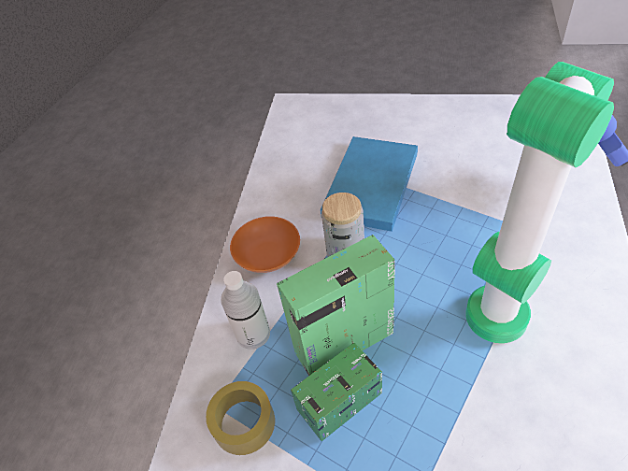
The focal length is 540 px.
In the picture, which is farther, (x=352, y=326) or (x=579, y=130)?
(x=352, y=326)

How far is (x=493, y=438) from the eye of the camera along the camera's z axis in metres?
0.855

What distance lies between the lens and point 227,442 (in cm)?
84.4

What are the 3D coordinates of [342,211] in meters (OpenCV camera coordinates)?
(0.053, -0.044, 1.006)

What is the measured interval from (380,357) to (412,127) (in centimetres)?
64.4

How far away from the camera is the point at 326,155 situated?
4.354 feet

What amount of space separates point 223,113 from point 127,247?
95.3 centimetres

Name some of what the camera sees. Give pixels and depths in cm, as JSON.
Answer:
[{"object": "box", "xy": [340, 303], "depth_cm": 82.8}, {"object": "jar", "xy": [342, 221], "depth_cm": 99.7}, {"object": "bowl", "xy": [264, 244], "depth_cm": 115.7}]

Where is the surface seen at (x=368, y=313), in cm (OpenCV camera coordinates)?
(9.0, 12.9, 89.4)

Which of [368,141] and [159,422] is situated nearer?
[368,141]

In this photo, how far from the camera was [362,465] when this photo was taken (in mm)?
848

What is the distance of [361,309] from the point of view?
2.865ft

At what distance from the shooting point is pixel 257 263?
112.6 centimetres

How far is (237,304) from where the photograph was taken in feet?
2.951

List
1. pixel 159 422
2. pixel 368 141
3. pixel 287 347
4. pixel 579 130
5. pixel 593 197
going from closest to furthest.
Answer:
pixel 579 130
pixel 287 347
pixel 593 197
pixel 368 141
pixel 159 422

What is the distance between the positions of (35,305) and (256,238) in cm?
145.7

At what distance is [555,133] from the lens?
633mm

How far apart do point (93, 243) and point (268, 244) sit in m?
1.491
